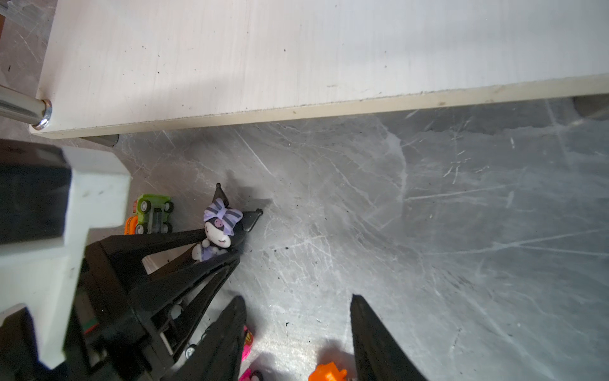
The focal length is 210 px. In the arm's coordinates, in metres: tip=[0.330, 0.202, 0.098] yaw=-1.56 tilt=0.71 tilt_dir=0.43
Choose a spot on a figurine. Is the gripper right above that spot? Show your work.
Figurine: pixel (219, 231)
Spot straight below the gripper: (329, 268)
Error right in the picture ≈ -0.084 m
Error up in the picture ≈ 0.028 m
Picture right, in the arm's axes = (cos(yaw), sin(yaw)) = (cos(-1.56), sin(-1.56)) = (0.011, -1.000)
Picture up, in the arm's axes = (-sin(yaw), cos(yaw)) = (1.000, 0.011)
Move = error right · picture right + error up · picture up = -0.084 · (0.011, -1.000) + 0.028 · (1.000, 0.011) = (0.027, 0.084) m
New position = tip + move = (0.330, 0.202) + (0.027, 0.084) = (0.357, 0.286) m
Distance to move = √(0.027² + 0.084²) = 0.088 m
Lined up (within 0.02 m)? 0.088 ≥ 0.02, so no
